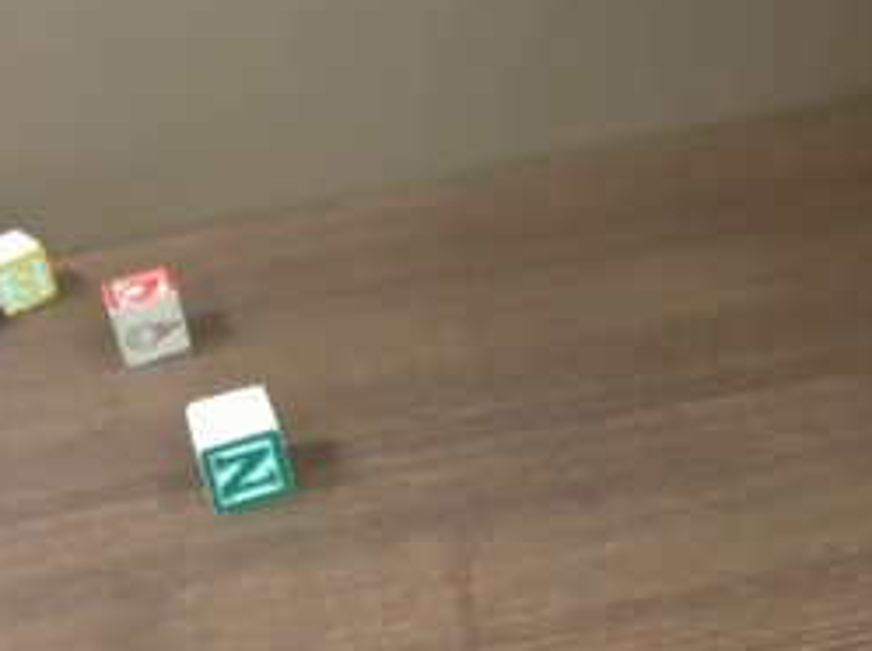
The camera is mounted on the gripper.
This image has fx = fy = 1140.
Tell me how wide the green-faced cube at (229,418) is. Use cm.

About 3.0 centimetres.

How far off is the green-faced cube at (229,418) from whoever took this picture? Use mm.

About 408 millimetres.

